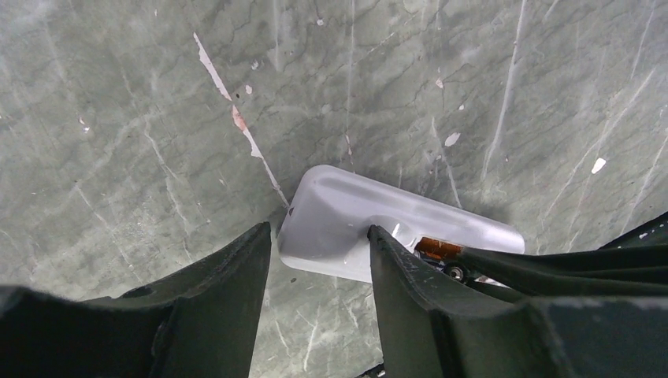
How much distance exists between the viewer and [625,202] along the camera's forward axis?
0.222 meters

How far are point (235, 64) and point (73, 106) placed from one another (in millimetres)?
57

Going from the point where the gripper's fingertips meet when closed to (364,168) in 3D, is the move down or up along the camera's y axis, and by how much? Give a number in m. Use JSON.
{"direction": "up", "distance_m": 0.028}

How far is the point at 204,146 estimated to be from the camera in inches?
5.26

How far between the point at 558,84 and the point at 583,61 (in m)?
0.016

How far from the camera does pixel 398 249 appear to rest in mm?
109

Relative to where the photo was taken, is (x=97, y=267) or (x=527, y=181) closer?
(x=97, y=267)

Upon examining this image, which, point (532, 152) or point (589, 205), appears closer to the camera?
point (532, 152)

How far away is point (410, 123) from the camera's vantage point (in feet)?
0.503

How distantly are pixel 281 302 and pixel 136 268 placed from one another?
0.233ft

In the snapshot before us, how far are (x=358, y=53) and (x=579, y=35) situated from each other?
0.359 ft

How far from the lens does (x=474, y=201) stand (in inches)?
7.27

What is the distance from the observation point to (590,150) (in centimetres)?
19.2

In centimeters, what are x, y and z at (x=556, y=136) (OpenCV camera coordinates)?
(12.0, -2.9, 18.0)

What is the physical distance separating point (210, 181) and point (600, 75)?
196mm

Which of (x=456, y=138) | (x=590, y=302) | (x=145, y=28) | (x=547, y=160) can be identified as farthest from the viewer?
(x=547, y=160)

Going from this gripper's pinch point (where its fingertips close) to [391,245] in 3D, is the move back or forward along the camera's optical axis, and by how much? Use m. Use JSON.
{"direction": "back", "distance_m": 0.036}

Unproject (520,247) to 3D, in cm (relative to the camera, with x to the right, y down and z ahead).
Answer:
(10.1, 3.0, 18.2)

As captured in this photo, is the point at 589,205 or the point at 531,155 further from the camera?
the point at 589,205

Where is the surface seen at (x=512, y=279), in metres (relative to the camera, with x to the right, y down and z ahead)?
(0.063, 0.031, 0.119)

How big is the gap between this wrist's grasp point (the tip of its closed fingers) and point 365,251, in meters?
0.022

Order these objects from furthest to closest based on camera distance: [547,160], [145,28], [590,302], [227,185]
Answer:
1. [547,160]
2. [227,185]
3. [145,28]
4. [590,302]

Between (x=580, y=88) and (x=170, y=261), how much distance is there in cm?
21.6

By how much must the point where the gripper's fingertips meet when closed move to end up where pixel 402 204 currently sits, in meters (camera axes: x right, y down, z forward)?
(0.037, -0.012, 0.003)

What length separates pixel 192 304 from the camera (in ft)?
0.219

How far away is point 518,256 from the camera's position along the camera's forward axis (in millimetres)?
137

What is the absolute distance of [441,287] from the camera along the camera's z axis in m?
0.081
